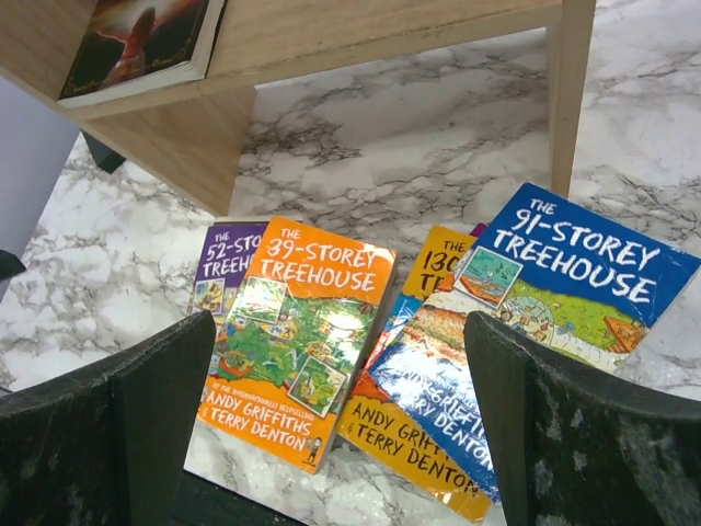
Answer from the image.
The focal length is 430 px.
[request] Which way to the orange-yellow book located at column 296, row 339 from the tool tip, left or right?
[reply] Left.
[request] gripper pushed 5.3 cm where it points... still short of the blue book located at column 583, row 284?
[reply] Yes.
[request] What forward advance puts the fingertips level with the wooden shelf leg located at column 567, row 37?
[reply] Roughly 16.2 cm.
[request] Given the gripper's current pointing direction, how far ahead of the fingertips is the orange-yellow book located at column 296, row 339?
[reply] Roughly 11.3 cm.
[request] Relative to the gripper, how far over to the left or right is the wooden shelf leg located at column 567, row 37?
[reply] Right by 12.3 cm.
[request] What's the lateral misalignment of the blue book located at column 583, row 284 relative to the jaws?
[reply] Right by 16.3 cm.
